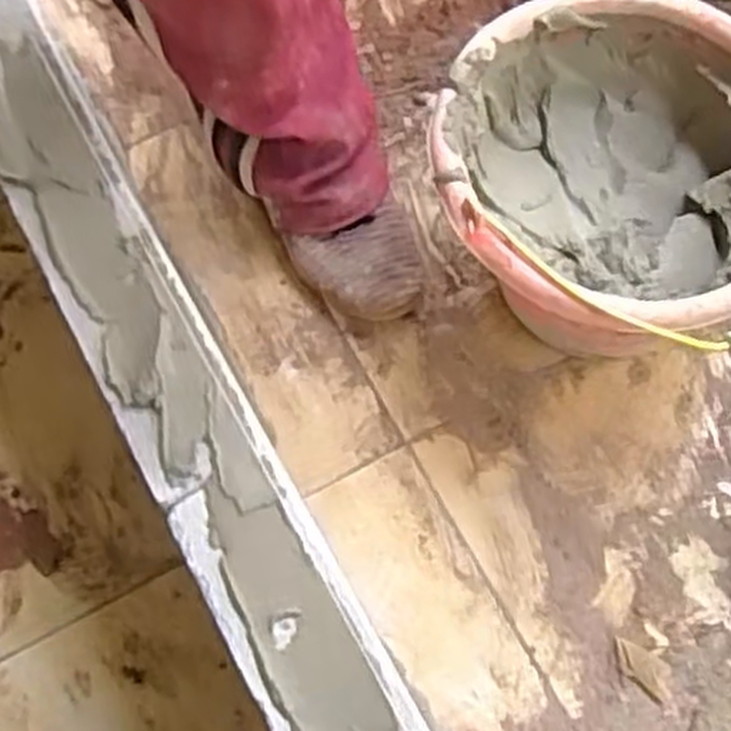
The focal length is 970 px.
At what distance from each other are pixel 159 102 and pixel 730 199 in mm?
573

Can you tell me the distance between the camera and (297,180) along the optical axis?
86.2 cm

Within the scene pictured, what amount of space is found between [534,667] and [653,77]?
502 millimetres

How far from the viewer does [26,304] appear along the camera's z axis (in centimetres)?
94.4

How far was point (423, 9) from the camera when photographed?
1042mm

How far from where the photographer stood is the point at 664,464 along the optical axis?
2.659ft

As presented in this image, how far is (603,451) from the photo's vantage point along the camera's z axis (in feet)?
2.68

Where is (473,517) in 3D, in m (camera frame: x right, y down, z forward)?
(0.093, 0.128, 0.809)

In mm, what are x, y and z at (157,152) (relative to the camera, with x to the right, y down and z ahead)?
(-193, -206, 1003)

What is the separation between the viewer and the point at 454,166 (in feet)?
2.37

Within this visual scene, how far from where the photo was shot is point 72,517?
2.806 feet

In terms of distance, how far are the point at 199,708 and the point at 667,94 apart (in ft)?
2.09

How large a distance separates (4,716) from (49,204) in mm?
390

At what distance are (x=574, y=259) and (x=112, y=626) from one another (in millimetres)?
468

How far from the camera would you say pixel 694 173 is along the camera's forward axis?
31.66 inches

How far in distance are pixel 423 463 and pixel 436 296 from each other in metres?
0.16

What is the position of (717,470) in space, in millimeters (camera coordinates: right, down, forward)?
(306, 91, 804)

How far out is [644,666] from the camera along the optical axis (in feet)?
2.43
